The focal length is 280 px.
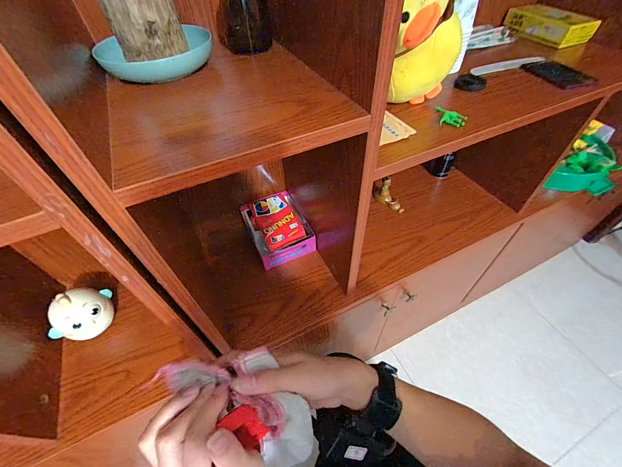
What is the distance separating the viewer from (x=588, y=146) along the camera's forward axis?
0.818 m

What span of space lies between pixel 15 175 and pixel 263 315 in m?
0.468

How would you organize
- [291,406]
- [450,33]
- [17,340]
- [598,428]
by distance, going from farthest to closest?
[598,428]
[17,340]
[450,33]
[291,406]

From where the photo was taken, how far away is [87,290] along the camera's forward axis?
514 mm

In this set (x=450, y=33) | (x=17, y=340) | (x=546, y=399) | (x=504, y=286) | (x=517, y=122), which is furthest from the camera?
(x=504, y=286)

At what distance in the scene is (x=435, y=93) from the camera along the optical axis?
444 millimetres

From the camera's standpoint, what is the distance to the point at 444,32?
360 millimetres

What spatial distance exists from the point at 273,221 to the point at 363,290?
255 mm

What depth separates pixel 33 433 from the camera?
43.0cm

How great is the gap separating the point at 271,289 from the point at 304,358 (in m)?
0.362

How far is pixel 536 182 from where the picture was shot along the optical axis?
2.215 ft

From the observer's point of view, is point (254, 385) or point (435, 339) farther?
point (435, 339)

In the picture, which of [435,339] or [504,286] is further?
[504,286]

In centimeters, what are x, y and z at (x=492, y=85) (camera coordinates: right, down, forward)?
(30.4, -24.8, 47.7)

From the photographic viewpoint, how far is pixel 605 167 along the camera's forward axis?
72.1 cm

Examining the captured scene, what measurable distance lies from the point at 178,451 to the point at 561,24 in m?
0.908

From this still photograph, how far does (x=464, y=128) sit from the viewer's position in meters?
0.410

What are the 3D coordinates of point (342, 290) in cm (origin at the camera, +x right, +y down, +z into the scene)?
(6.6, 11.9, 59.8)

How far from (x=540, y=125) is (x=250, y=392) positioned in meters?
0.784

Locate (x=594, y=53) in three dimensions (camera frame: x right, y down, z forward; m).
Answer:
(0.630, -0.401, 0.632)

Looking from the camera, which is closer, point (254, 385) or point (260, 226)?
point (254, 385)

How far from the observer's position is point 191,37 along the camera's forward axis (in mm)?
362

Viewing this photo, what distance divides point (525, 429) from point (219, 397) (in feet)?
3.490
